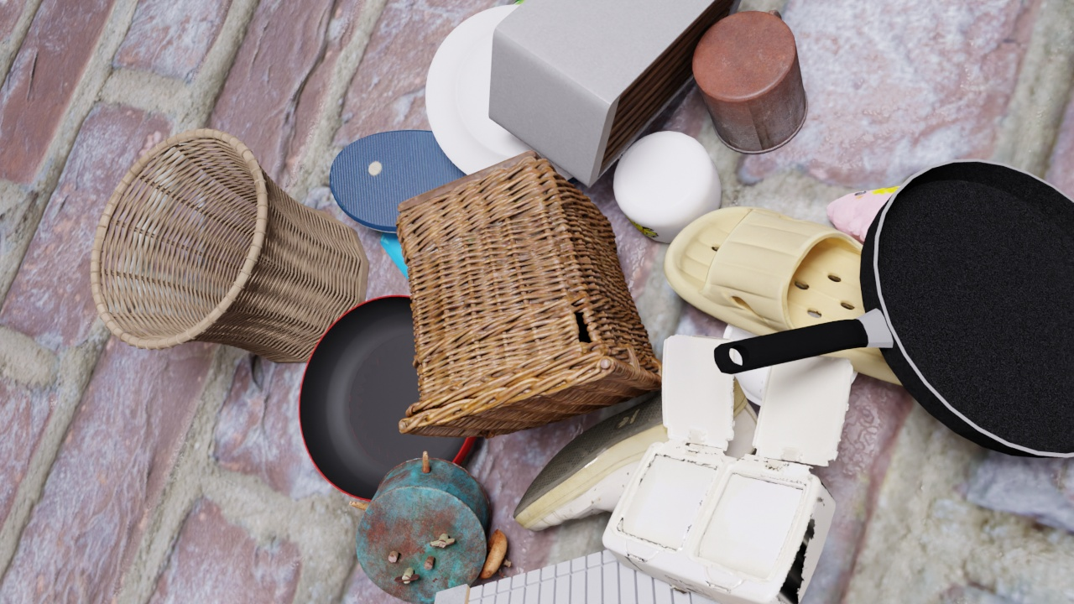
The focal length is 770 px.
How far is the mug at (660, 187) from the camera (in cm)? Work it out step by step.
Edges: (623, 213), (707, 153)
Physical span across the view ≈ 9.9 cm
Apparent span = √((707 - 623)² + (213 - 153)²) = 103 px
Distance from the camera = focal length × physical span / apparent span = 770 × 9.9 / 103 = 74.0 cm
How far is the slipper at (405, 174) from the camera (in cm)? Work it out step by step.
Edges: (339, 207), (432, 132)
Physical span across the view ≈ 13.0 cm
Apparent span = √((432 - 339)² + (207 - 132)²) = 119 px
Distance from the camera = focal length × physical span / apparent span = 770 × 13.0 / 119 = 84.1 cm
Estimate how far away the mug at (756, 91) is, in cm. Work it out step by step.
Edges: (749, 10), (749, 154)
Physical span across the view ≈ 13.1 cm
Apparent span = 154 - 10 = 144 px
Distance from the camera = focal length × physical span / apparent span = 770 × 13.1 / 144 = 70.0 cm
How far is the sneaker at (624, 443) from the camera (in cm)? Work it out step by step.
Edges: (514, 516), (757, 414)
Physical span across the view ≈ 22.9 cm
Apparent span = √((757 - 514)² + (516 - 414)²) = 264 px
Distance from the camera = focal length × physical span / apparent span = 770 × 22.9 / 264 = 66.8 cm
